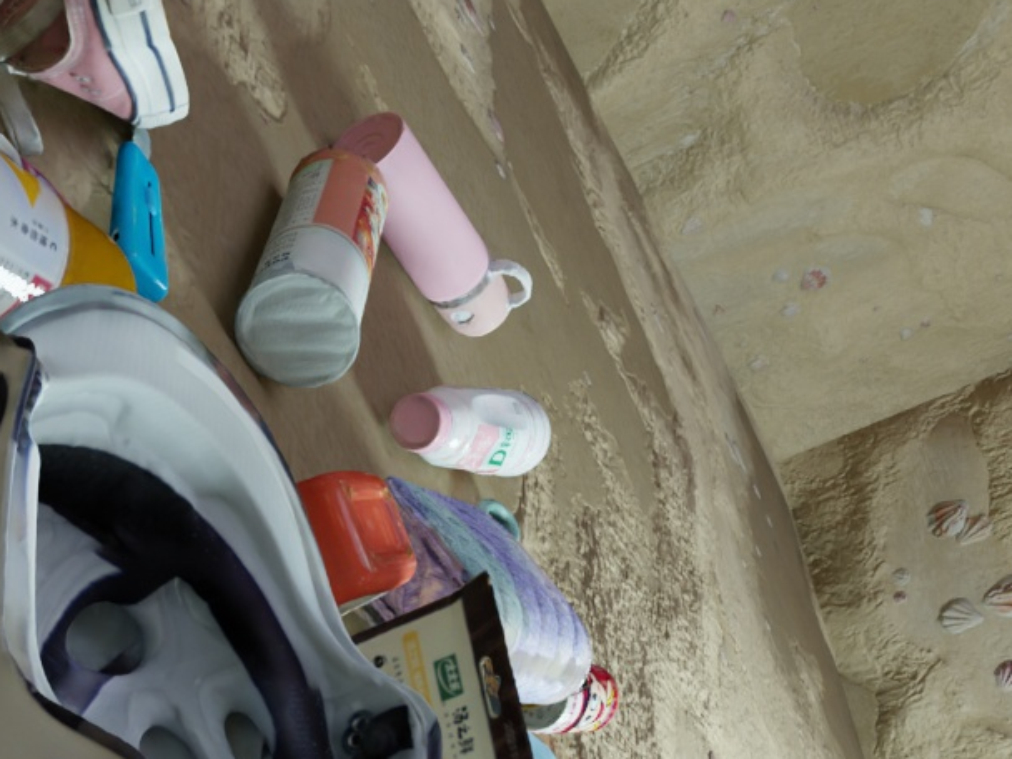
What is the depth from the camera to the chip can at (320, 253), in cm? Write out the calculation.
Edges: (355, 155), (278, 384)
Real size parallel to the image plane ≈ 14.9 cm
Size in pixels = √((355 − 278)² + (384 − 155)²) = 242 px
Focal length ≈ 1530 px
Depth = focal length × real size / size in pixels = 1530 × 14.9 / 242 = 94.2 cm
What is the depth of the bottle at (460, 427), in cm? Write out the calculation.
Edges: (389, 425), (552, 437)
Real size parallel to the image plane ≈ 12.0 cm
Size in pixels = √((552 − 389)² + (437 − 425)²) = 163 px
Depth = focal length × real size / size in pixels = 1530 × 12.0 / 163 = 112.6 cm
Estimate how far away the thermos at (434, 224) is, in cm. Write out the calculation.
Edges: (345, 129), (503, 323)
Real size parallel to the image plane ≈ 19.9 cm
Size in pixels = √((503 − 345)² + (323 − 129)²) = 250 px
Depth = focal length × real size / size in pixels = 1530 × 19.9 / 250 = 121.8 cm
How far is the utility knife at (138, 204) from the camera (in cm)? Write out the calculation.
Edges: (136, 127), (151, 301)
Real size parallel to the image plane ≈ 8.9 cm
Size in pixels = √((151 − 136)² + (301 − 127)²) = 175 px
Depth = focal length × real size / size in pixels = 1530 × 8.9 / 175 = 77.8 cm
